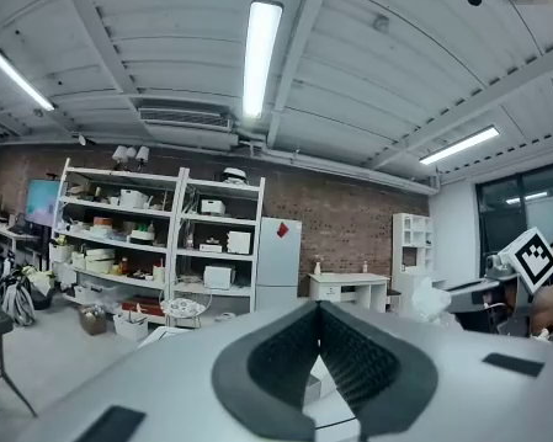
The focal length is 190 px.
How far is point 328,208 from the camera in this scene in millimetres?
3144

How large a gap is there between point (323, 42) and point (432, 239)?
407.8 cm

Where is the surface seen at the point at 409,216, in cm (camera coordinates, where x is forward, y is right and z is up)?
(300.9, 254.7, 7.7)

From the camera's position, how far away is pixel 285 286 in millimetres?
2310

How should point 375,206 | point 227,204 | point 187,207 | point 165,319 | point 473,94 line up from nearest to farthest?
point 473,94 → point 165,319 → point 187,207 → point 227,204 → point 375,206

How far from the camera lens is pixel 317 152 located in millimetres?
3242

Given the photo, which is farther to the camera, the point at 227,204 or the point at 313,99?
the point at 227,204

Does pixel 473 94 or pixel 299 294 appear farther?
pixel 299 294

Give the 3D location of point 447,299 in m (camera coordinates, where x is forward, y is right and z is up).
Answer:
(0.188, 0.241, -0.121)

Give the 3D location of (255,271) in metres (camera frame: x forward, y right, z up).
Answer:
(2.216, -0.257, -0.600)

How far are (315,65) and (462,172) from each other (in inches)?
143.32

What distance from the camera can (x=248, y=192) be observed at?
2.49 metres

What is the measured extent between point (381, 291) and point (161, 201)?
369.1 centimetres

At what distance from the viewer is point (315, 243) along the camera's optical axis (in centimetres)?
305.3

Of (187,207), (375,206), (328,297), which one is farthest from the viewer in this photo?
(375,206)

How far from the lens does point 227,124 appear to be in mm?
2294

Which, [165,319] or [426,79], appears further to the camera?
[165,319]

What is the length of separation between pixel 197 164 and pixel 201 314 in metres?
2.24

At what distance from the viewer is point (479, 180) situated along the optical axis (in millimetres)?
2294

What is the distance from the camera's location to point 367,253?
3.16 meters

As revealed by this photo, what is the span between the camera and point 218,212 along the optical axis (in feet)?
7.71

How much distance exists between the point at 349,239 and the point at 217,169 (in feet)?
8.36

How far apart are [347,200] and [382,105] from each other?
178.6 cm
